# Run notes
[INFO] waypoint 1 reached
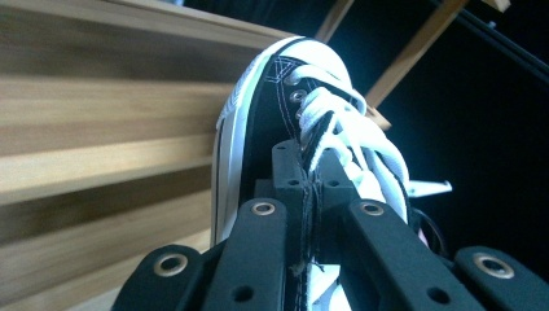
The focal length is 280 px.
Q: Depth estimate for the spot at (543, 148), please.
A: around 64.8 cm
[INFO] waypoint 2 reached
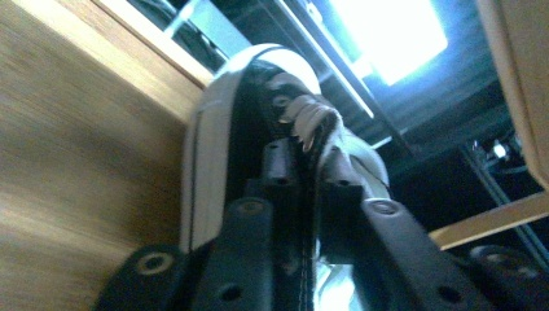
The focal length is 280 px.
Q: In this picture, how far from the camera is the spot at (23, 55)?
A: around 11.3 cm
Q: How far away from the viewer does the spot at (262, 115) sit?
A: around 13.7 cm
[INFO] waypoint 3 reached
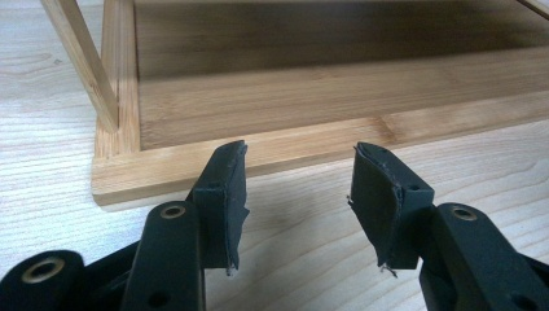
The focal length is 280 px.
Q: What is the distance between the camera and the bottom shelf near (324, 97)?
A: around 18.3 cm
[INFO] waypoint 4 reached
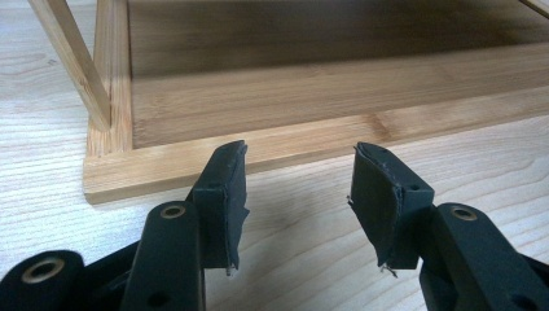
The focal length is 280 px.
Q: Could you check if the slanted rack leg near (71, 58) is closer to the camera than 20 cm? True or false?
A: true
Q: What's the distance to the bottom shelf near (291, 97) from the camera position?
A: around 17.8 cm
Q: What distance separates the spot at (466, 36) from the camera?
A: around 26.0 cm
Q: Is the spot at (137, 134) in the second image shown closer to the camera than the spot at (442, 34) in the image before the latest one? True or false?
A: true
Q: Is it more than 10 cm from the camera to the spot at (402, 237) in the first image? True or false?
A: false
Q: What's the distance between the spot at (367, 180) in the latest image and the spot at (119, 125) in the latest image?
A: around 12.2 cm
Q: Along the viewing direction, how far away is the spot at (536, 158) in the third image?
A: around 18.1 cm
